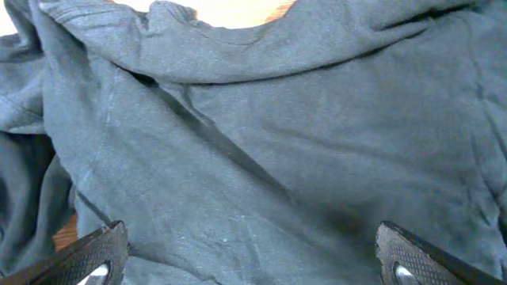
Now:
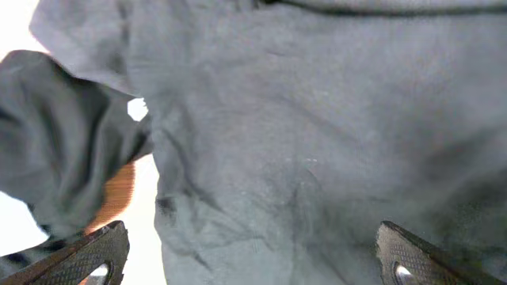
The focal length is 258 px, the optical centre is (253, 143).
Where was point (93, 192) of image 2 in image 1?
[41, 244]
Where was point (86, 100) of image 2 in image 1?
[30, 150]
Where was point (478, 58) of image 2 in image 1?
[416, 65]
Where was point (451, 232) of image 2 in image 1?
hidden
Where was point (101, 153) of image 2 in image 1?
[47, 203]
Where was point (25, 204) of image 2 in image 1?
out of view
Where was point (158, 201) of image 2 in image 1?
hidden
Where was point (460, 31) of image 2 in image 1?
[395, 41]
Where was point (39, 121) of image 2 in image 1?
out of view
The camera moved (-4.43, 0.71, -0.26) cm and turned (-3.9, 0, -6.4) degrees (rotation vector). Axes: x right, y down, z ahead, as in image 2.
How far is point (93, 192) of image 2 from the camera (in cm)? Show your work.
In image 1: (41, 244)
Lens distortion: small
Corrected for the turn = (41, 244) rotated by (3.9, 0, 6.4) degrees = (37, 201)
Shift in x = 37 - 93 = -56 px
Pixels from centre = 37 - 253 = -216 px
Depth = (focal length × move right - pixels from centre × move ahead) / shift = (258 × (-4.43) - (-216) × (-0.26)) / (-56) = (-1142.94 - 56.16) / (-56) = -1199.1 / (-56) = 21.4 cm
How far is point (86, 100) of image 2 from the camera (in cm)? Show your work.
In image 1: (30, 150)
Lens distortion: small
Corrected for the turn = (30, 150) rotated by (3.9, 0, 6.4) degrees = (31, 107)
Shift in x = 31 - 86 = -55 px
Pixels from centre = 31 - 253 = -222 px
Depth = (focal length × move right - pixels from centre × move ahead) / shift = (258 × (-4.43) - (-222) × (-0.26)) / (-55) = (-1142.94 - 57.72) / (-55) = -1200.66 / (-55) = 21.8 cm
